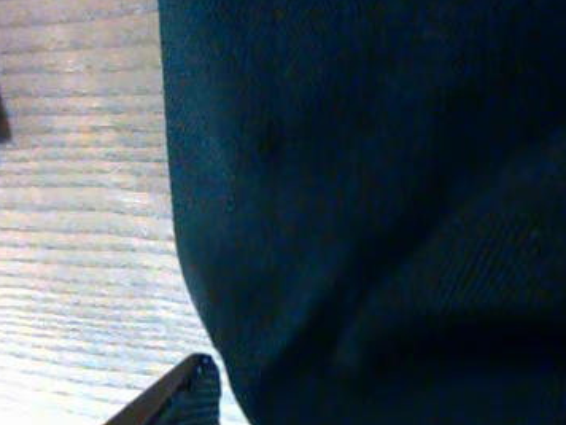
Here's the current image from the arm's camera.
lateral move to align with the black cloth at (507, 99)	Right 1.0 inches
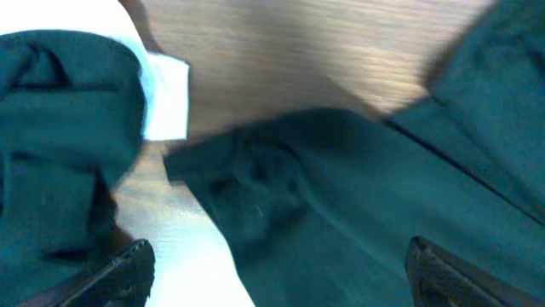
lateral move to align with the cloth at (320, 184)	Right 1.3 inches
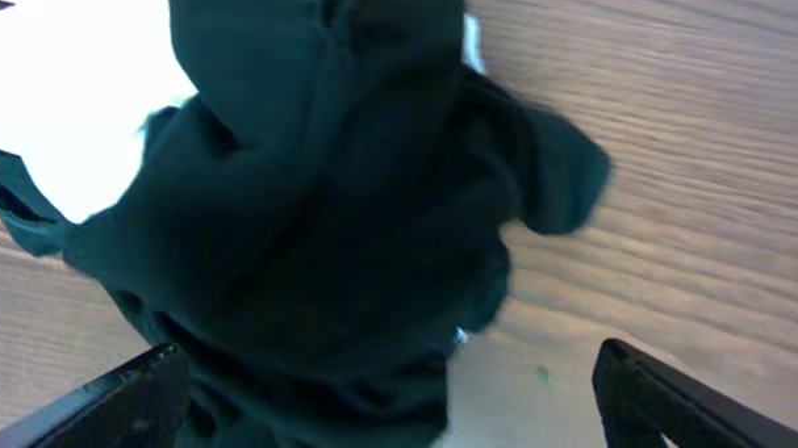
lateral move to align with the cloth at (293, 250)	Left 1.3 inches
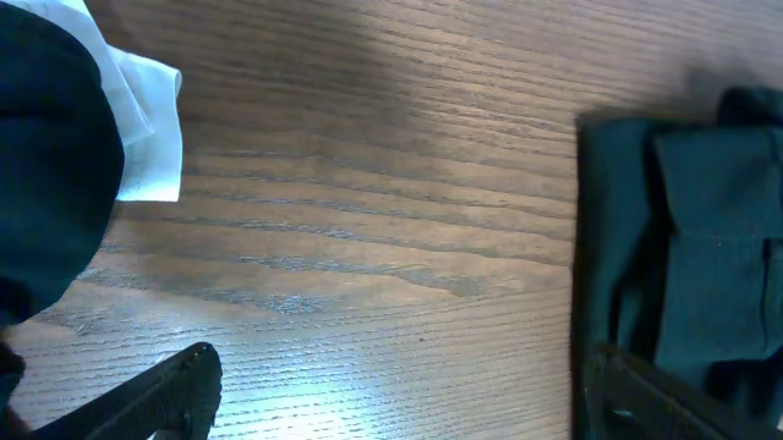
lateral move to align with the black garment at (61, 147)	Left 3.8 inches
